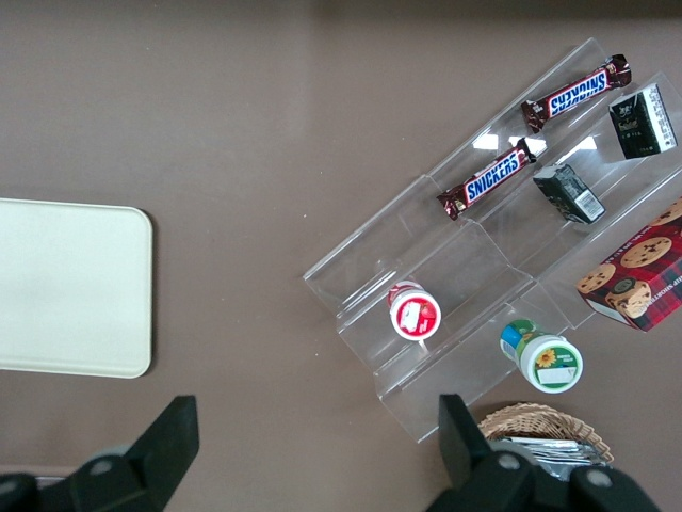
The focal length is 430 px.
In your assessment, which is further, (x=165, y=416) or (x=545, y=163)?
(x=545, y=163)

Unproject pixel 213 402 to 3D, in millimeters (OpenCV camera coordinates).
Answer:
(-201, 225, 638)

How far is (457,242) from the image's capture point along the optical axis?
0.592 m

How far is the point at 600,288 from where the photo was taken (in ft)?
1.451

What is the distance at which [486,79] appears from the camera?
22.53 inches

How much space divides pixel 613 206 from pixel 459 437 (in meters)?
0.566

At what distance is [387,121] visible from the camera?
1.908ft

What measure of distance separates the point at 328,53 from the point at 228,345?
0.435 meters

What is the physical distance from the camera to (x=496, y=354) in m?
0.517

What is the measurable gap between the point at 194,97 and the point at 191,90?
11 millimetres

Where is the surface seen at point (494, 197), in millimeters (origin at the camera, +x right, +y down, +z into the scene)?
(202, -75, 579)

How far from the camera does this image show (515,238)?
1.936ft

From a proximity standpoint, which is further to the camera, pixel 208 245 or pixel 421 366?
pixel 208 245

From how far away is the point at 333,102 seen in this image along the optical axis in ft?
1.902

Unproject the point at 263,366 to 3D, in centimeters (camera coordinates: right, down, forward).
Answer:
(-12.4, 16.8, 62.6)

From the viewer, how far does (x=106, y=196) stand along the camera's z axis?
60.7cm

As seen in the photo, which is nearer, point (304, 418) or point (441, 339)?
point (441, 339)

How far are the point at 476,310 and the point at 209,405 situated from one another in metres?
0.423

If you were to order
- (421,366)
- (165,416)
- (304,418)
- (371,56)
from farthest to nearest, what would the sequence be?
(304,418) > (371,56) > (421,366) > (165,416)

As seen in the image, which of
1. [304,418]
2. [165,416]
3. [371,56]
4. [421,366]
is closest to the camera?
[165,416]

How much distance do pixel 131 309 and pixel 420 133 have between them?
48.5 cm

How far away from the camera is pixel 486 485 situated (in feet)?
0.300

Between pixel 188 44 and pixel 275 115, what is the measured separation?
0.495ft
